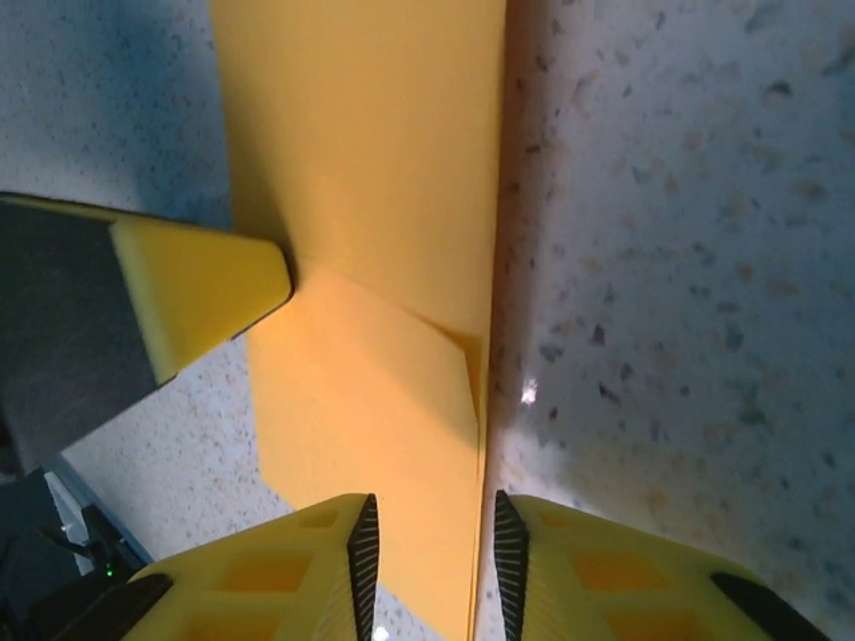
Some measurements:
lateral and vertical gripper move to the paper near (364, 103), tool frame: 1.5 cm left, 6.6 cm up
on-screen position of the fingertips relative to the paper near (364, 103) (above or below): below
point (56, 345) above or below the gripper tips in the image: above
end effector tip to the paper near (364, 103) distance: 8.1 cm
